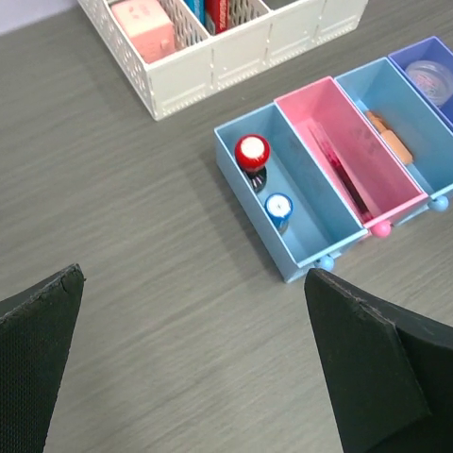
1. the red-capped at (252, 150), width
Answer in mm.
About 35 mm.
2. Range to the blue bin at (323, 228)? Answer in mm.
About 410 mm.
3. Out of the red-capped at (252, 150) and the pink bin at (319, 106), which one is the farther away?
The pink bin.
